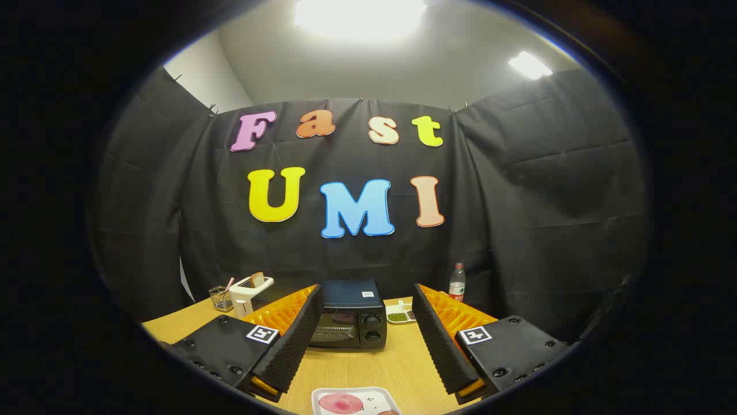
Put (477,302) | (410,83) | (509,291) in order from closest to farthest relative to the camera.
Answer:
(509,291)
(477,302)
(410,83)

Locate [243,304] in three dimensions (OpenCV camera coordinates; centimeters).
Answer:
(-40.2, 33.3, 38.9)

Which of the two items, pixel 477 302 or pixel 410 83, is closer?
pixel 477 302

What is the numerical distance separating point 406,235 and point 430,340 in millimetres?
832

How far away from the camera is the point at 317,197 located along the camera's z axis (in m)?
0.85

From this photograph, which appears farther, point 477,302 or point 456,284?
point 477,302

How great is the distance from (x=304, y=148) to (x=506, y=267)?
1247 mm

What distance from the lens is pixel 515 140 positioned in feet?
2.36

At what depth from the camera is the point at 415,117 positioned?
1.06m

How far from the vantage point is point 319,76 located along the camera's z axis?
1.17m

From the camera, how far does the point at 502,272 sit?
70.6 centimetres

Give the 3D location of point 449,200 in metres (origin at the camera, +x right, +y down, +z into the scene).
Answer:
(0.428, -0.059, 0.982)

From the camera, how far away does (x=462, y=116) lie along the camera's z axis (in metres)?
1.06

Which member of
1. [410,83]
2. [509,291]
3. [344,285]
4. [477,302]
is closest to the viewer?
[344,285]

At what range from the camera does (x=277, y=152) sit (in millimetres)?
854

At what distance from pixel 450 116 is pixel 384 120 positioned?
21.26 inches

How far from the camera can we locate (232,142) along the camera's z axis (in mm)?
805

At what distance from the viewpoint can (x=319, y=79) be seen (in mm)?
1194

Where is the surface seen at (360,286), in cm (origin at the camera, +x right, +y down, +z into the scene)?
(-4.1, 26.6, 52.1)

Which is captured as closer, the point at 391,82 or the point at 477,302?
the point at 477,302

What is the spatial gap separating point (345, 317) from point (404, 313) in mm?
344

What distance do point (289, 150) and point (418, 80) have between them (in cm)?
127.4

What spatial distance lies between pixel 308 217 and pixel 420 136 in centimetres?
83.6
